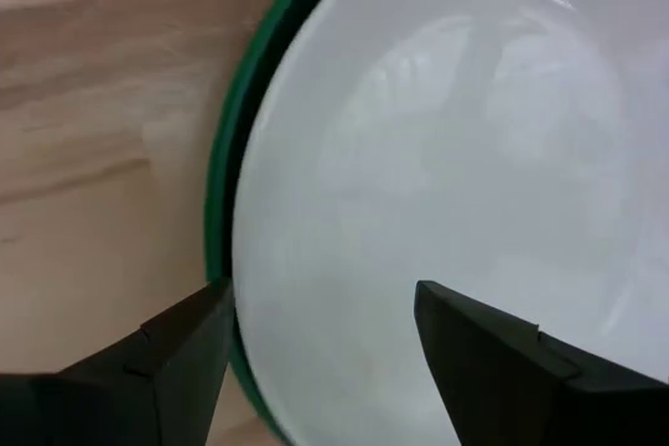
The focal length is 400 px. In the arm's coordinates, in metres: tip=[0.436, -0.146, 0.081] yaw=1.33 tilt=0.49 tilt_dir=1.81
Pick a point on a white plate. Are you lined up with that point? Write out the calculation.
White plate: at (461, 160)
Spot straight below the gripper: (249, 257)
Error right in the picture ≈ 0.085 m
Error up in the picture ≈ 0.038 m
Picture right, in the arm's axes = (cos(yaw), sin(yaw)) = (cos(1.33), sin(1.33)) = (0.238, 0.971)
Picture up, in the arm's axes = (-sin(yaw), cos(yaw)) = (-0.971, 0.238)
Move = error right · picture right + error up · picture up = 0.085 · (0.238, 0.971) + 0.038 · (-0.971, 0.238) = (-0.017, 0.092) m
New position = tip + move = (0.436, -0.146) + (-0.017, 0.092) = (0.419, -0.054) m
Length of the move = √((-0.017)² + 0.092²) = 0.094 m
Lined up (within 0.02 m)? 0.094 ≥ 0.02, so no
